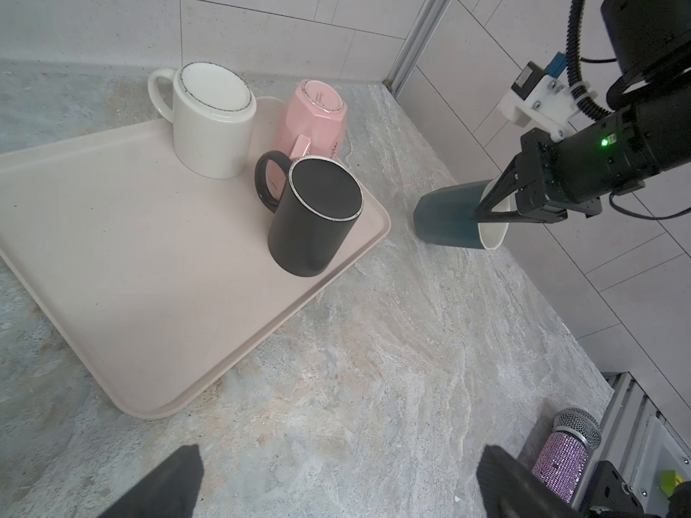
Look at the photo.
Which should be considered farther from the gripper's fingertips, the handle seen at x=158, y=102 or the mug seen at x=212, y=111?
handle
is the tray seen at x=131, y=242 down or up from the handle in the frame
down
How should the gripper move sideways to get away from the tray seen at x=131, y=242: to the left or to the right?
right
